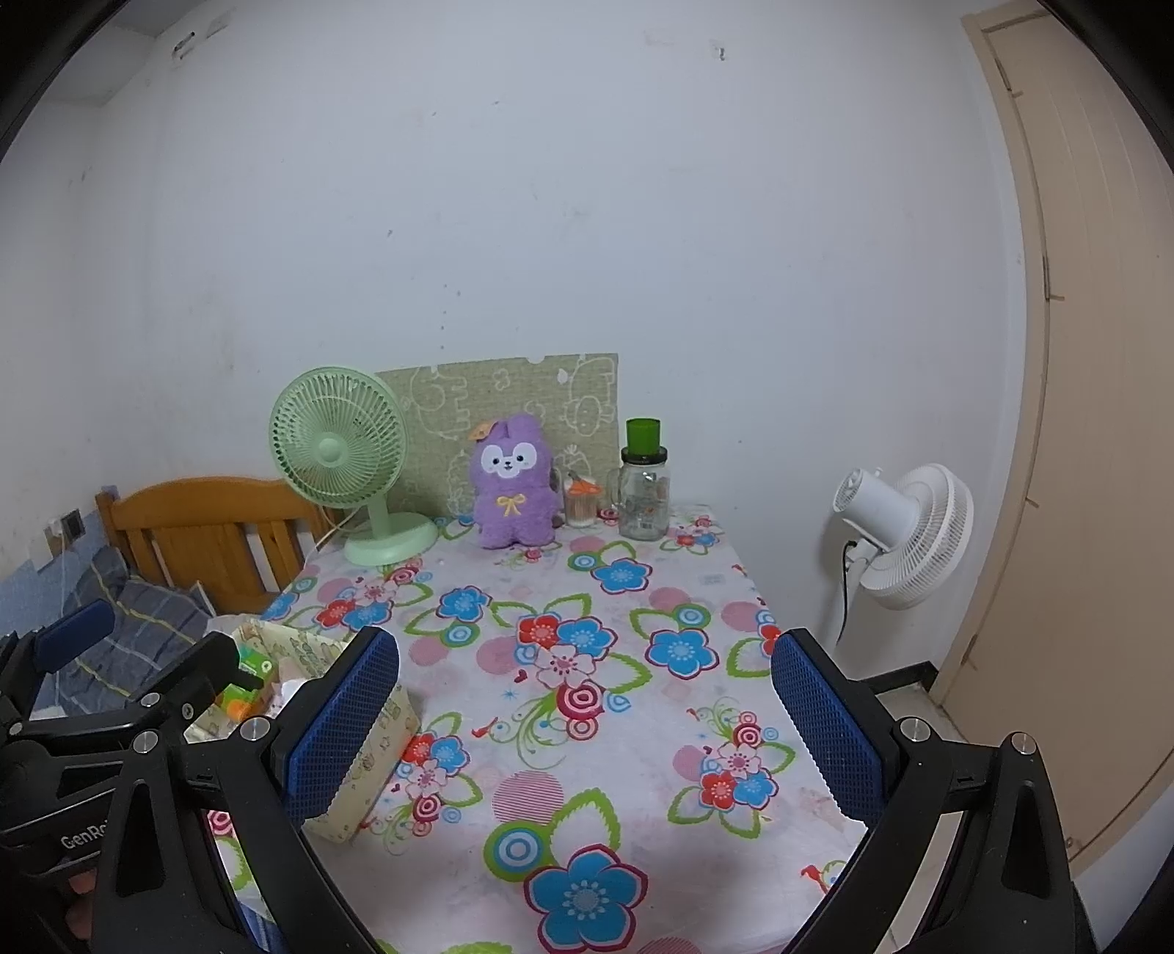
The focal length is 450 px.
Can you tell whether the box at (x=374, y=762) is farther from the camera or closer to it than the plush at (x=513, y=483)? Closer
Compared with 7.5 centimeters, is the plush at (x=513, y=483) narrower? No
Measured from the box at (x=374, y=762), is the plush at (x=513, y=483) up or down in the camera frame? Up
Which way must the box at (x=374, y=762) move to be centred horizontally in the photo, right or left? Right
